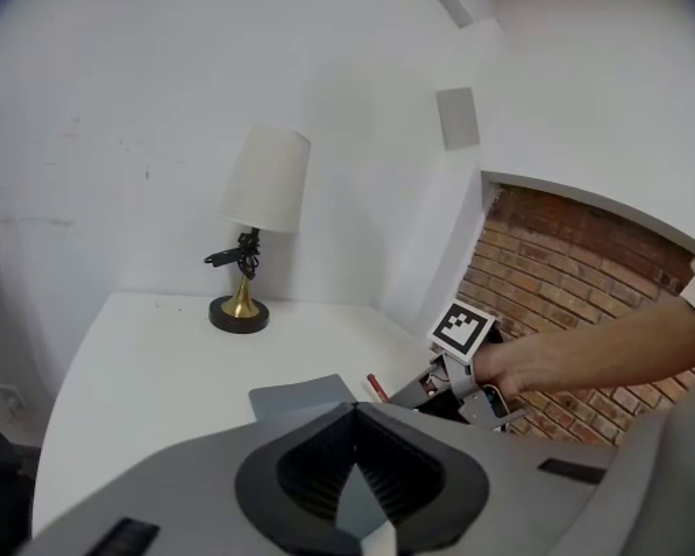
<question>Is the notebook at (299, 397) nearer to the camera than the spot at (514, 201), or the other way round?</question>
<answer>the notebook at (299, 397)</answer>
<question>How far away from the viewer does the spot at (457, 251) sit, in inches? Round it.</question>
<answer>31 in</answer>
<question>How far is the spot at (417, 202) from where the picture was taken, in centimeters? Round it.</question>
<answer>79 cm</answer>
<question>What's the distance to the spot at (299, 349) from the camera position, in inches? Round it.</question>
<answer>16 in</answer>
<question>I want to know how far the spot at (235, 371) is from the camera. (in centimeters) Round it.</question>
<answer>29 cm</answer>
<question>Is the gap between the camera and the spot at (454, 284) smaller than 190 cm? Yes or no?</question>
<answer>yes</answer>
